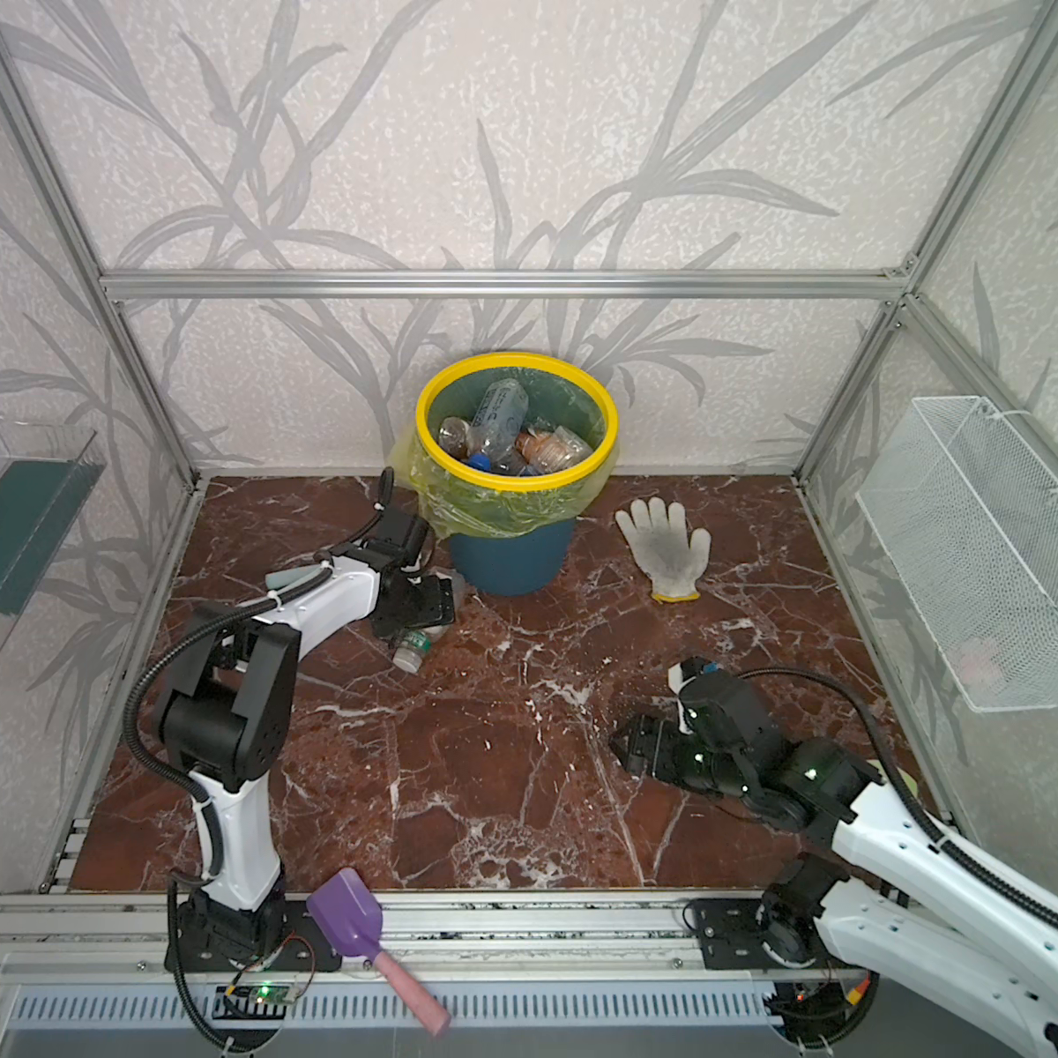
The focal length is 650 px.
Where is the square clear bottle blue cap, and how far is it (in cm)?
(502, 407), 93.7 cm
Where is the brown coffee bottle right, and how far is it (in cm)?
(551, 451), 86.9 cm
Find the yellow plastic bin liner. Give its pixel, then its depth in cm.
(452, 506), 88.0 cm
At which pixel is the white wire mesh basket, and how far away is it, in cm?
(1012, 622), 78.5 cm
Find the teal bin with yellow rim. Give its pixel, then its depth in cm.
(513, 566), 110.5 cm
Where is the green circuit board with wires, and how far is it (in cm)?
(262, 991), 72.0 cm
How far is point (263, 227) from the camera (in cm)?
92.6
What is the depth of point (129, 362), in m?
1.047
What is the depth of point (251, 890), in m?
0.623
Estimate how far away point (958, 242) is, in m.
0.901
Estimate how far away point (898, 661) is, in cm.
103.2
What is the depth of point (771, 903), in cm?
67.8
